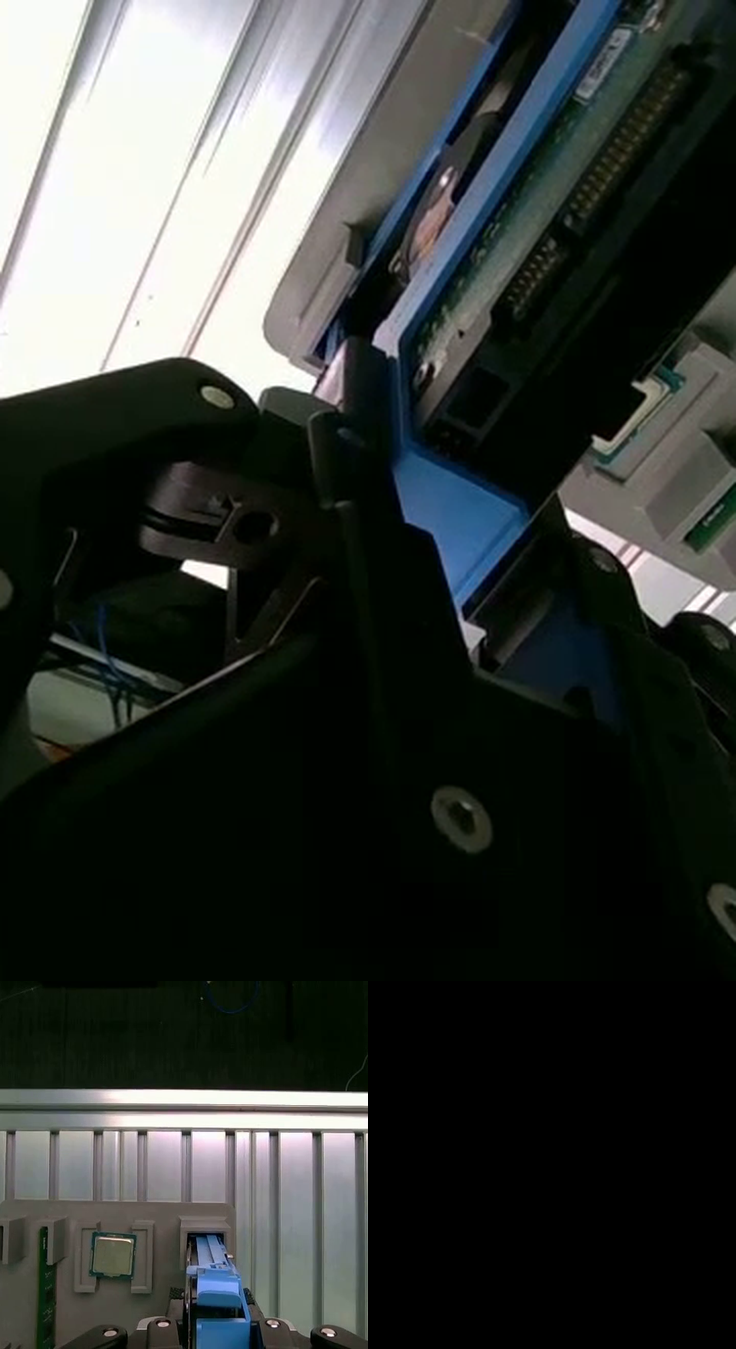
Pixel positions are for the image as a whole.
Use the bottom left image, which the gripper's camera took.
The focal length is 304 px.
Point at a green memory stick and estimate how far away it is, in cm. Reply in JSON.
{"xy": [44, 1287], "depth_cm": 24.2}
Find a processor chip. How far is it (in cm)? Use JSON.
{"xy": [112, 1254], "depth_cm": 24.9}
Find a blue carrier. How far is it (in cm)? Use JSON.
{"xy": [214, 1284], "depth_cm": 12.0}
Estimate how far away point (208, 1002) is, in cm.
111.5
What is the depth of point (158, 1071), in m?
1.10
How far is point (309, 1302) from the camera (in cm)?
27.2
